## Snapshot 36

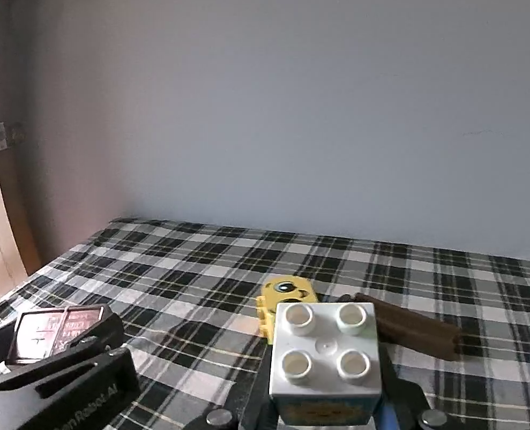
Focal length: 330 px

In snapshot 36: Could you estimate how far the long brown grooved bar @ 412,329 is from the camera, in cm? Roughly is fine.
Roughly 21 centimeters
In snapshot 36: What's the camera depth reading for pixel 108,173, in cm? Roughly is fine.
Roughly 54 centimeters
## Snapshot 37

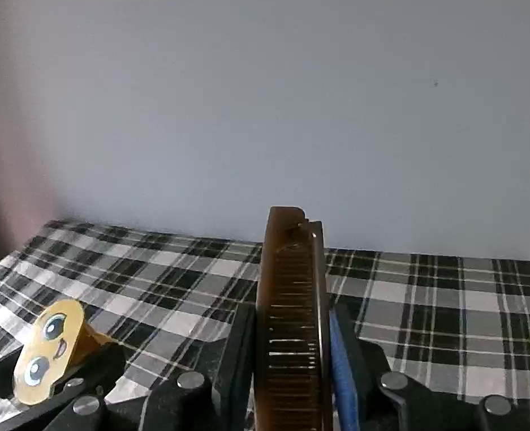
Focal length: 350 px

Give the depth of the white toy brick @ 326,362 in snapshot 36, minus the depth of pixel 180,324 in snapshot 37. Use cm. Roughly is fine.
-16 centimeters
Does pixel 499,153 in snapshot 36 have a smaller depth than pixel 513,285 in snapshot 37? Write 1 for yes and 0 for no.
0
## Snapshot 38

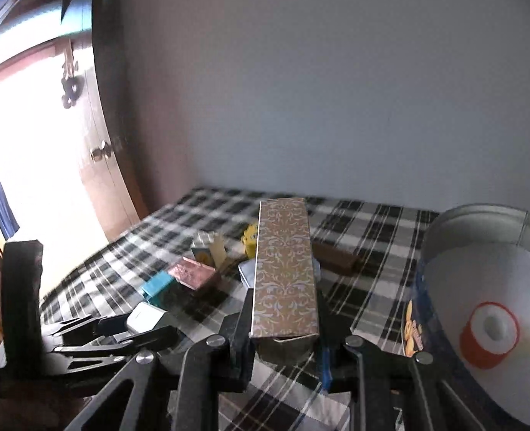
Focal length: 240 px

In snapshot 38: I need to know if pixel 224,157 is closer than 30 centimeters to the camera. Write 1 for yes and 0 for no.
0
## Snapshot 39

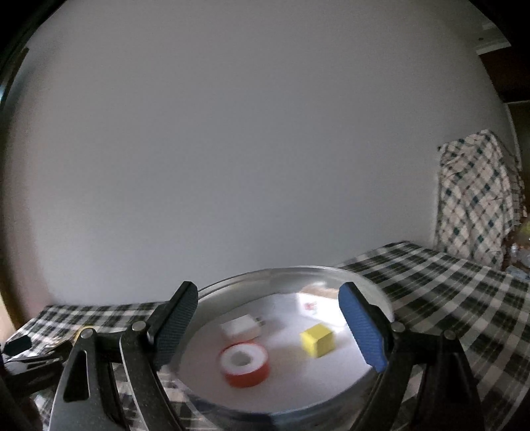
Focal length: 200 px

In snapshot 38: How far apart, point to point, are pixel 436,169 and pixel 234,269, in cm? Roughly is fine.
Roughly 33 centimeters
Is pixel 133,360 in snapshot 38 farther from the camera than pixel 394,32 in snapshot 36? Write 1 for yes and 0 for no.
0
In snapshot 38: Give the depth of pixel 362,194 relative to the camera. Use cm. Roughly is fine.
Roughly 39 centimeters
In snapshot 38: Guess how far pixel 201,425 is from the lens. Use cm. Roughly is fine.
Roughly 4 centimeters
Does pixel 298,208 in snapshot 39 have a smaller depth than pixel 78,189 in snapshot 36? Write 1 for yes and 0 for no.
1
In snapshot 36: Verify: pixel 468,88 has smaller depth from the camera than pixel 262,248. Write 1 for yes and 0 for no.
1
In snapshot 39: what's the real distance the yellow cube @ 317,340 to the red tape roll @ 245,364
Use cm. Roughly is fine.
Roughly 8 centimeters
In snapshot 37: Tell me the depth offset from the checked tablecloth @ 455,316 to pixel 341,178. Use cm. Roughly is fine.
Roughly 7 centimeters
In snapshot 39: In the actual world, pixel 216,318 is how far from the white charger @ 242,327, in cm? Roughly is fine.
Roughly 8 centimeters
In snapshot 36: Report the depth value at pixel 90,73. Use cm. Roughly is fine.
Roughly 49 centimeters
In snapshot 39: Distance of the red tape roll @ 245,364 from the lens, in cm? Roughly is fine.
Roughly 18 centimeters
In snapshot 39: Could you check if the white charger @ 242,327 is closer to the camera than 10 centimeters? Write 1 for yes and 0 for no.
0
